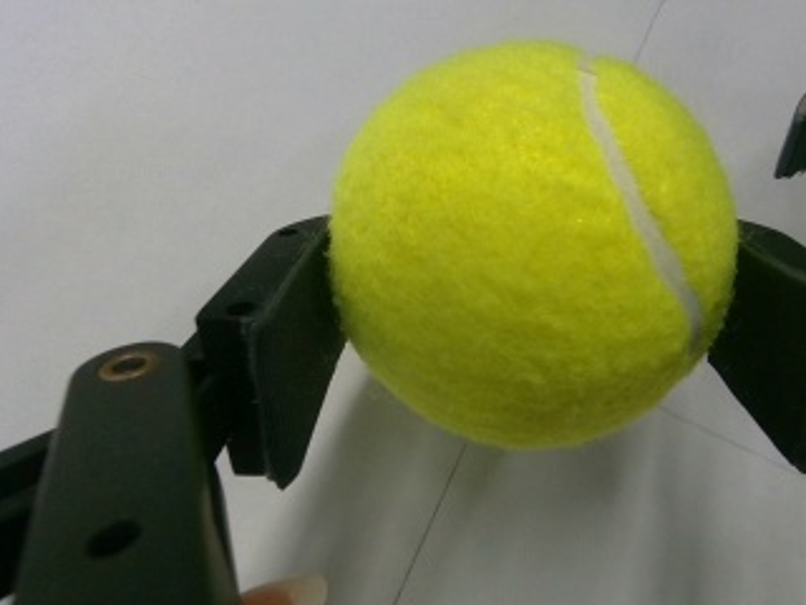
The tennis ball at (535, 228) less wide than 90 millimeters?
yes
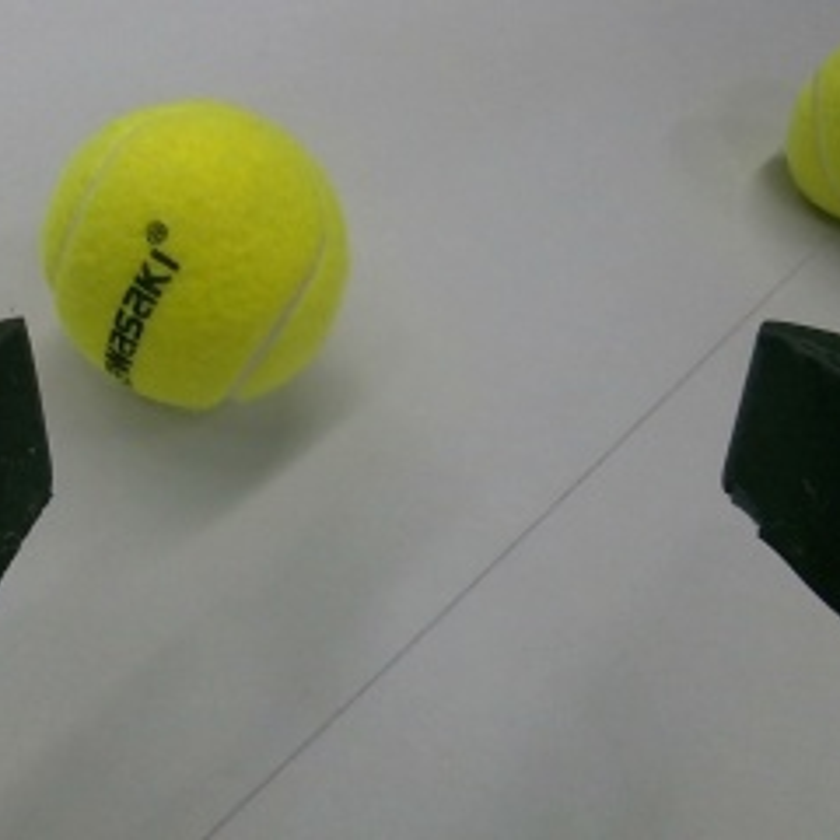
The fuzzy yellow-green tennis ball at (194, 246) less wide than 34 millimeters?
no
